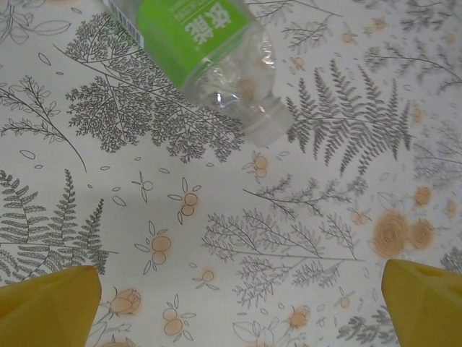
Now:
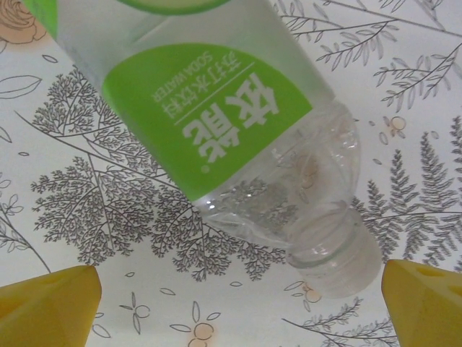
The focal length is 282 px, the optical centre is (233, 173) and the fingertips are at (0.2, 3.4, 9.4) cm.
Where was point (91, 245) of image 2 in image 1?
[109, 138]
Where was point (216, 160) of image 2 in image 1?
[202, 43]
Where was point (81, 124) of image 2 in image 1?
[99, 54]
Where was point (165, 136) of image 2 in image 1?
[175, 32]
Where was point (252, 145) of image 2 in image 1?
[219, 37]
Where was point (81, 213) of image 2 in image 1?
[101, 115]
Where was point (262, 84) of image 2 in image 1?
[222, 8]
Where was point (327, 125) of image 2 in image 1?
[254, 33]
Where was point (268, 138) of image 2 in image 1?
[227, 35]
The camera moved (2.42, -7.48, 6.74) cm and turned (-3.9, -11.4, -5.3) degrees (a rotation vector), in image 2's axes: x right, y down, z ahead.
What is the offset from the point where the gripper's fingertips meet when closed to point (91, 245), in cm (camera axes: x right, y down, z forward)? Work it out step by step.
Match in image 1: (109, 138)
Lens distortion: small
Corrected for the turn = (109, 138) rotated by (3.9, 11.4, 5.3) degrees = (175, 113)
Disparity in y = 113 - 245 = -132 px
Pixels from centre = 113 - 173 = -60 px
Depth = (focal length · move down - pixels from centre · move ahead) / disparity = (282 · (-7.48) - (-60) · 6.74) / (-132) = (-2109.36 - (-404.4)) / (-132) = -1704.96 / (-132) = 12.9 cm
Right of the camera = (x - centre x) · depth / focal length = (91 - 233) · 12.9 / 282 = -6.5 cm
Down from the camera = (y - centre y) · depth / focal length = (245 - 173) · 12.9 / 282 = 3.3 cm
From the fingertips = (right, down, depth) - fingertips = (-6.5, 3.3, 12.9) - (0.2, 3.4, 9.4) = (-6.7, -0.1, 3.5) cm
Between the fingers? no
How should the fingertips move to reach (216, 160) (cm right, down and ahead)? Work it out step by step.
Match in image 1: (202, 43)
Lens distortion: small
Corrected for the turn = (202, 43) rotated by (3.9, 11.4, 5.3) degrees = (272, 19)
Disparity in y = 19 - 160 = -141 px
Pixels from centre = 19 - 173 = -154 px
Depth = (focal length · move down - pixels from centre · move ahead) / disparity = (282 · (-7.48) - (-154) · 6.74) / (-141) = (-2109.36 - (-1037.96)) / (-141) = -1071.4 / (-141) = 7.6 cm
Right of the camera = (x - centre x) · depth / focal length = (216 - 233) · 7.6 / 282 = -0.5 cm
Down from the camera = (y - centre y) · depth / focal length = (160 - 173) · 7.6 / 282 = -0.4 cm
From the fingertips = (right, down, depth) - fingertips = (-0.5, -0.4, 7.6) - (0.2, 3.4, 9.4) = (-0.7, -3.8, -1.8) cm
Between the fingers? no
